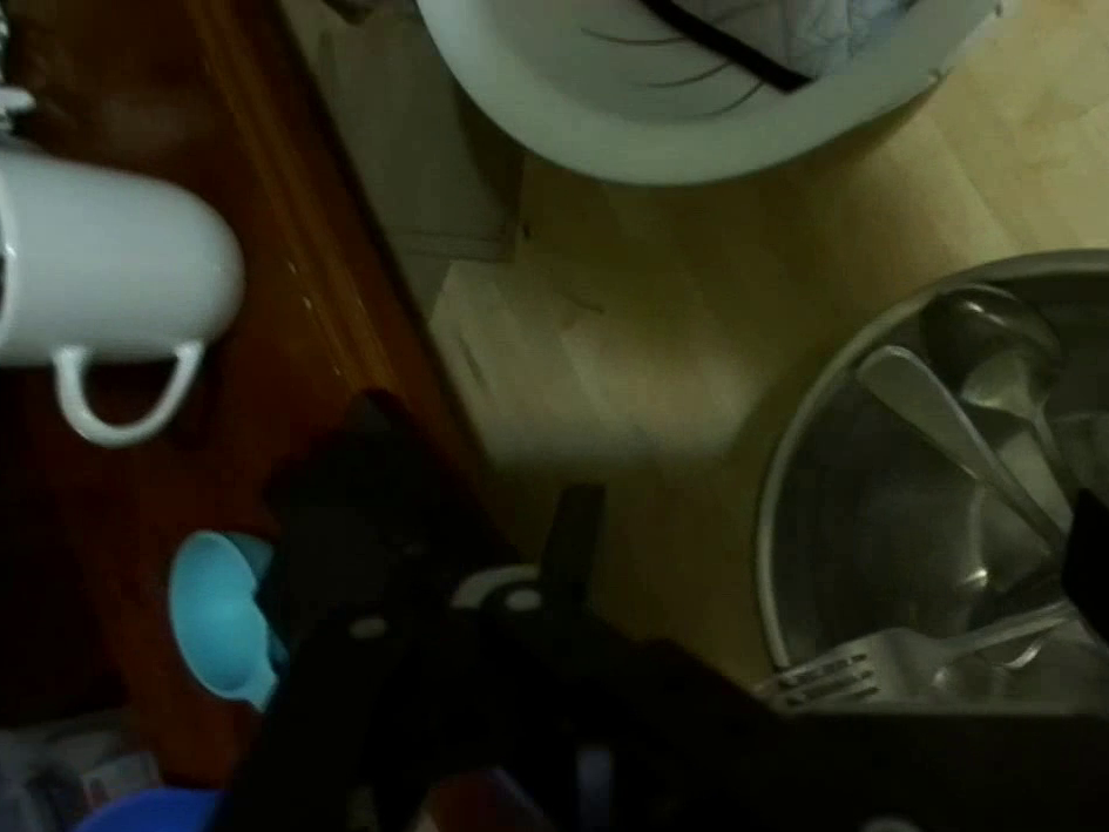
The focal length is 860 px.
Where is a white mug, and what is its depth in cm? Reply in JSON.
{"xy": [113, 254], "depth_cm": 33.9}
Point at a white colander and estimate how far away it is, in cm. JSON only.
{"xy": [641, 148], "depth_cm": 28.8}
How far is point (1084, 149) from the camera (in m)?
0.358
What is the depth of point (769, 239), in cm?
43.2
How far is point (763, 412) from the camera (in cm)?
44.3
